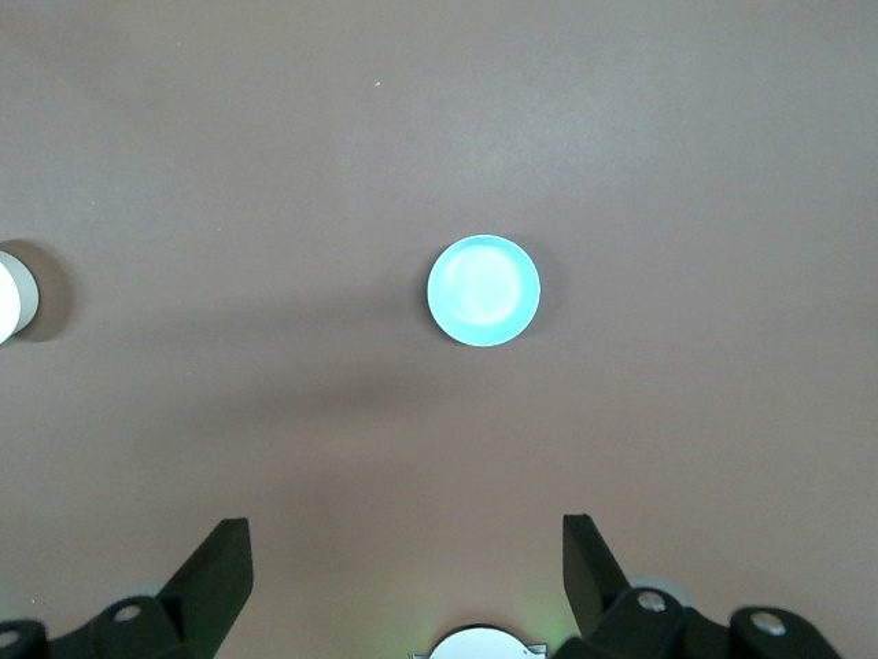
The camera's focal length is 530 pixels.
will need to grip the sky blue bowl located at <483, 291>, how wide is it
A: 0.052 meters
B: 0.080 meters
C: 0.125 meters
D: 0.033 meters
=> C: 0.125 meters
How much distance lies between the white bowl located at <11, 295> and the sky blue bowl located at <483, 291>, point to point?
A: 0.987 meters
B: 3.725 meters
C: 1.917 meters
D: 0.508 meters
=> D: 0.508 meters
